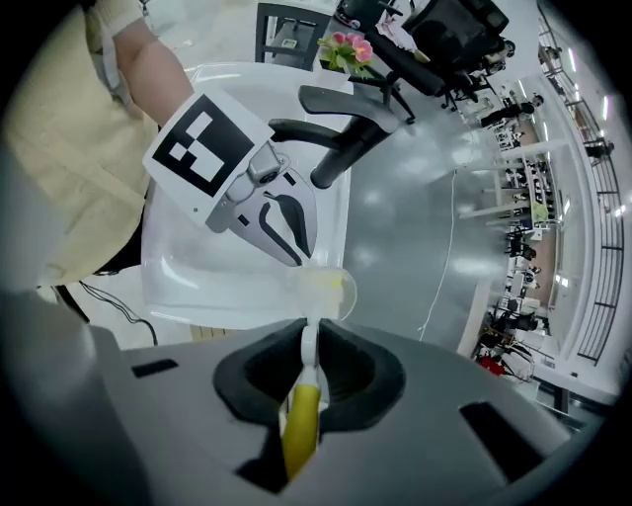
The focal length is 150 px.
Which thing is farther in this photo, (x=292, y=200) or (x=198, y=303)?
(x=198, y=303)

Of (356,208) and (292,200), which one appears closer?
(292,200)

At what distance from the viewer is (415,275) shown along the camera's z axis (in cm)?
102.6

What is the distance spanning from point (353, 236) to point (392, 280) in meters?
0.444

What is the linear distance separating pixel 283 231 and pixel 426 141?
1591 mm

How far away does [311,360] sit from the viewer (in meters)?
0.086

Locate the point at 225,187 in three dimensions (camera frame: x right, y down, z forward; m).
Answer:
(-0.074, -0.050, 0.107)

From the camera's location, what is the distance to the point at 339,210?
28.2 cm

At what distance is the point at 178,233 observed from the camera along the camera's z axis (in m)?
0.217

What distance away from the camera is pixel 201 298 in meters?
0.231

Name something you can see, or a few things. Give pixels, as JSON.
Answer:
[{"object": "cup", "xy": [321, 288]}]

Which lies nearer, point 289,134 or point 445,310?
point 289,134

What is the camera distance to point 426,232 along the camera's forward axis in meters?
1.033

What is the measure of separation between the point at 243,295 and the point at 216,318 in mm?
75

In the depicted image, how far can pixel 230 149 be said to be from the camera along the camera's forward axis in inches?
3.66

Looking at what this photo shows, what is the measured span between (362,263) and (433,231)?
0.747 metres

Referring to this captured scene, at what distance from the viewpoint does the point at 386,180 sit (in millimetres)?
903

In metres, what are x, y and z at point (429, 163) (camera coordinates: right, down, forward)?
(0.991, -0.736, 1.016)
